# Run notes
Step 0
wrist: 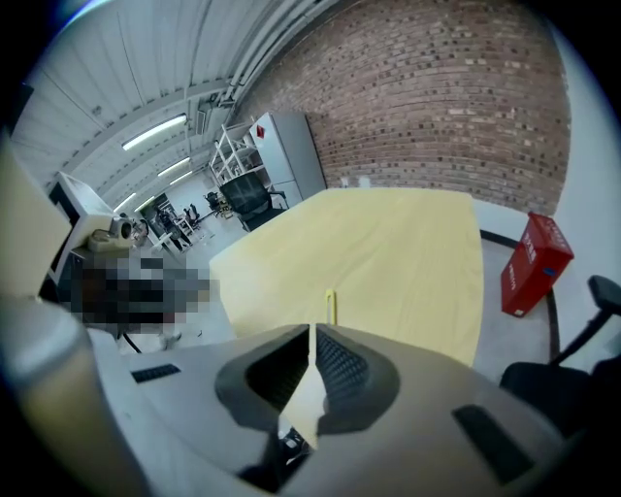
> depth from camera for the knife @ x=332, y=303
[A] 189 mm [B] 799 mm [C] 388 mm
[A]
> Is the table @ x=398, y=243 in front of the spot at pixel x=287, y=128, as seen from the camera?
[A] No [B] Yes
[B]
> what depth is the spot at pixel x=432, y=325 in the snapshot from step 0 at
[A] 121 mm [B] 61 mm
[A]
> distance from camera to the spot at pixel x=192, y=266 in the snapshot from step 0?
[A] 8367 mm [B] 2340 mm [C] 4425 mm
[B]
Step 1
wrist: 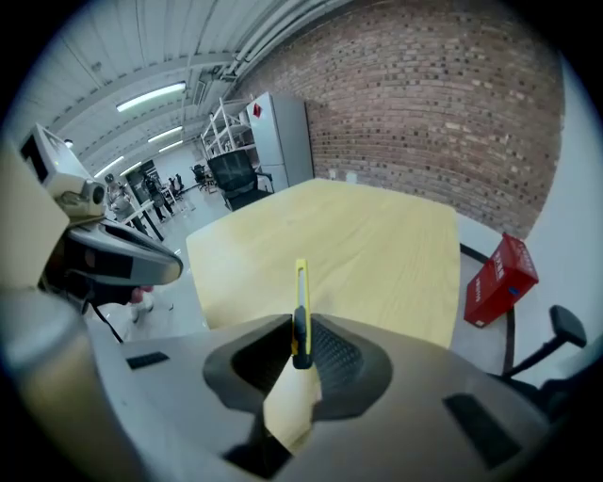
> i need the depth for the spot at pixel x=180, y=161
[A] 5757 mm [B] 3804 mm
[B]
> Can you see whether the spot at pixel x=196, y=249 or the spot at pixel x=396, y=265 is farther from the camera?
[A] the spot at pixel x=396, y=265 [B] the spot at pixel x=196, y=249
[B]
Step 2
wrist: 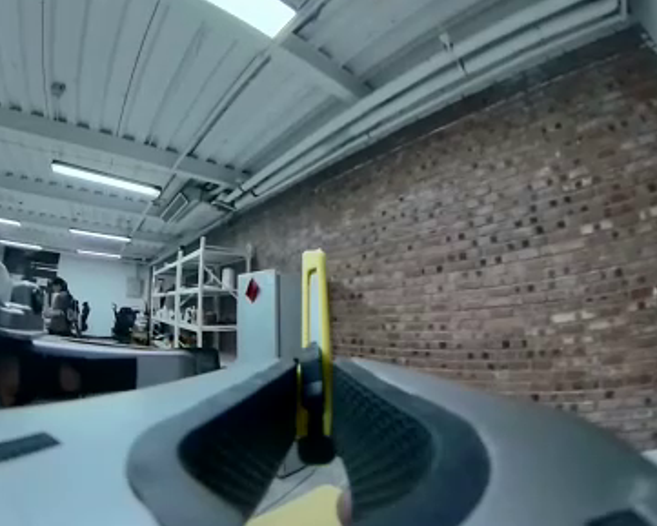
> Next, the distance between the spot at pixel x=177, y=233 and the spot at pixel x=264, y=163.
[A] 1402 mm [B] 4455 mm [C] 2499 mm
[C]
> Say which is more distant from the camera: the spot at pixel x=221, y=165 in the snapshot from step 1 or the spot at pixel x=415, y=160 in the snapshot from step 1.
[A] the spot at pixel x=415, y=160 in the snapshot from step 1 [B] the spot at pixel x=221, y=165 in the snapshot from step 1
[B]
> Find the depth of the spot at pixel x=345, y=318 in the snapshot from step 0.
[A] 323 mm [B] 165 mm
[B]
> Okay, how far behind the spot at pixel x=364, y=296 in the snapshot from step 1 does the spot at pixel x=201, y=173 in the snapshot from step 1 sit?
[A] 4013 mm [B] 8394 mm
[A]
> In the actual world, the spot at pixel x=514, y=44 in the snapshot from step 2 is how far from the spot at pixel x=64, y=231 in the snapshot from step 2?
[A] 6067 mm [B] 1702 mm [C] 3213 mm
[A]
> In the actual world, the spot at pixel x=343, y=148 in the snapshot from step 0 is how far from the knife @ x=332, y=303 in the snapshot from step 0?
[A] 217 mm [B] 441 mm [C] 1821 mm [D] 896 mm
[C]
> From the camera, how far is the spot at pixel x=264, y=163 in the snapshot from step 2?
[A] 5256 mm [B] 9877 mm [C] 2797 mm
[C]
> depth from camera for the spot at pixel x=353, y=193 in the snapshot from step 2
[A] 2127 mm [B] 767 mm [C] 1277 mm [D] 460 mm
[A]
